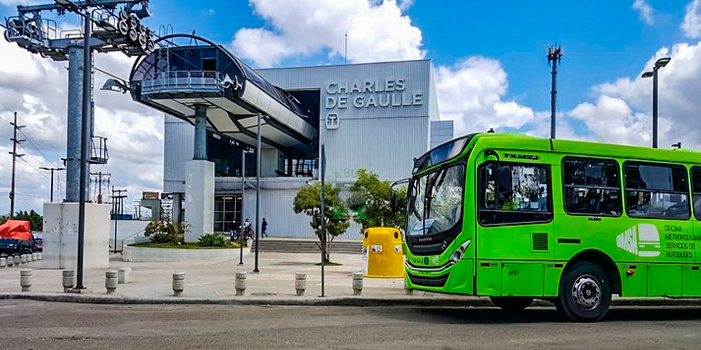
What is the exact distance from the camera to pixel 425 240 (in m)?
11.6

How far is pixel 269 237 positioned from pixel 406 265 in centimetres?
3723

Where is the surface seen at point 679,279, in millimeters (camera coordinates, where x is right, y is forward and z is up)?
(6329, 11820, -2010)

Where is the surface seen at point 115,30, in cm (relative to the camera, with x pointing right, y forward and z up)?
(-1001, 2619, 616)

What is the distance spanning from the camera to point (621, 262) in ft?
37.3

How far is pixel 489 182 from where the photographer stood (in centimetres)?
1088

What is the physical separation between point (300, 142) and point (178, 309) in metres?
42.1

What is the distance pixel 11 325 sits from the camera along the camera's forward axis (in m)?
10.6

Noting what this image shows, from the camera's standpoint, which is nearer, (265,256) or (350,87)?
(265,256)

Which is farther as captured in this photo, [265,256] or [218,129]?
[218,129]

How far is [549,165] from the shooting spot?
11.2 m

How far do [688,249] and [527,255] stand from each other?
11.8ft

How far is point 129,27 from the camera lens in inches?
1071

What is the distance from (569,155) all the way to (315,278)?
11427 millimetres

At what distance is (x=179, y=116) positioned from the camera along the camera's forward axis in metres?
43.4

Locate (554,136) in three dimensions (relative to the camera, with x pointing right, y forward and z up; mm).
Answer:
(9143, 27578, 1743)

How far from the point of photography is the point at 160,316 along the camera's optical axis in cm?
1186

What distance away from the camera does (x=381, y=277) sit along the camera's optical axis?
20516mm

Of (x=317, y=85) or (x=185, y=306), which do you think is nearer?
(x=185, y=306)

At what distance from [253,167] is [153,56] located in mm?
19158

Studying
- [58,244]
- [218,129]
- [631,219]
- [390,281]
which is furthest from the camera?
[218,129]

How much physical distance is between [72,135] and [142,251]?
8.54 m

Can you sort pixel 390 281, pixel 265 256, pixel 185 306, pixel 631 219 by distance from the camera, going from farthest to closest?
pixel 265 256
pixel 390 281
pixel 185 306
pixel 631 219
